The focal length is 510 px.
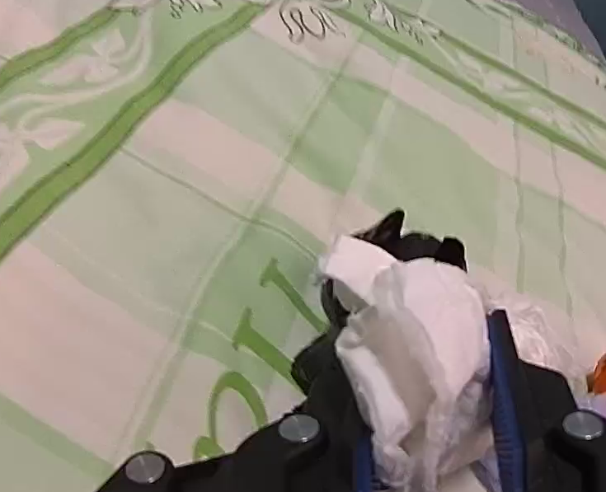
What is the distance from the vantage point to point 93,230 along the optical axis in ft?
0.731

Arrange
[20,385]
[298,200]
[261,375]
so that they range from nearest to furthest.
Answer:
[20,385] < [261,375] < [298,200]

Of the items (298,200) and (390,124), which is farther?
(390,124)

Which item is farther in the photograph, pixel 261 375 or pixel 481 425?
pixel 261 375

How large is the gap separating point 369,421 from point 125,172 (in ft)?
0.674

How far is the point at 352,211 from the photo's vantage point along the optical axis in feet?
0.963

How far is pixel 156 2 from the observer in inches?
13.53

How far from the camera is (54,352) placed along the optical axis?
0.178 metres

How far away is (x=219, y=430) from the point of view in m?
0.187

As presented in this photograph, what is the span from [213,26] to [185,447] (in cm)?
29.4

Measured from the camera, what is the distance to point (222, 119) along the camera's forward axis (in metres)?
0.300

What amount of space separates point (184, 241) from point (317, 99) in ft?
0.530

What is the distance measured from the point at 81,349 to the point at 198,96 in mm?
179

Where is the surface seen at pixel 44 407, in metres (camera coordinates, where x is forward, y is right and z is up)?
(0.162, -0.098, -0.059)

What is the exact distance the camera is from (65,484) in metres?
0.148

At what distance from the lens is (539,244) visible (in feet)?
1.110

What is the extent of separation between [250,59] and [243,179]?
0.382ft

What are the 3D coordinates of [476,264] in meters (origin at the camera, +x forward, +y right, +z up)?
(0.302, 0.107, -0.013)

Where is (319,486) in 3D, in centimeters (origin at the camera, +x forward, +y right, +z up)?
(7.4, 0.1, -3.8)

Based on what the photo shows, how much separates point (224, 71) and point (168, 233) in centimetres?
14.1

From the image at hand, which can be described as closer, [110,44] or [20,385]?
[20,385]

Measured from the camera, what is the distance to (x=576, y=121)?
1.572 feet

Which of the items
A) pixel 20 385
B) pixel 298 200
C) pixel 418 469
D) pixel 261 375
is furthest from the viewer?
pixel 298 200
